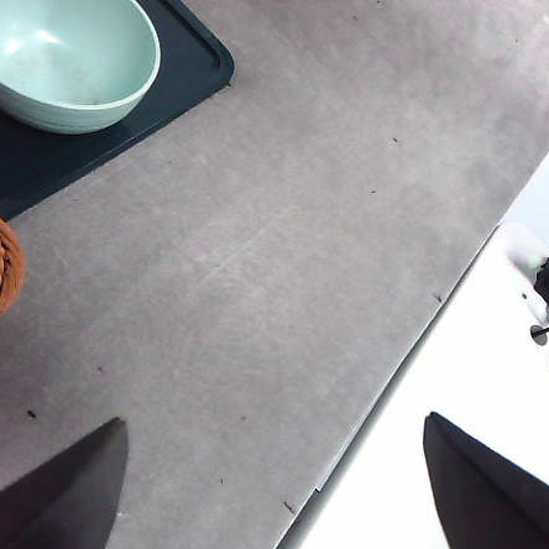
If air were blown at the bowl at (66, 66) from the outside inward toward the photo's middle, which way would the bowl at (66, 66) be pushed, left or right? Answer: right
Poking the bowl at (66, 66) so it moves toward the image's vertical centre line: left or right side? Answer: left
